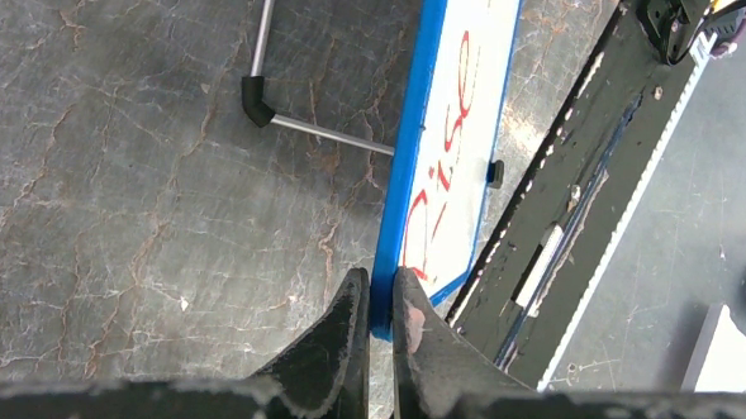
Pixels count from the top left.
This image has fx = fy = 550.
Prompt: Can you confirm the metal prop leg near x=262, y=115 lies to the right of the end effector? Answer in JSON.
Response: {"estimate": false}

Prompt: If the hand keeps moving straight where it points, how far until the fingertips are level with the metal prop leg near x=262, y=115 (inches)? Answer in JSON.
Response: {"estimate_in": 5.2}

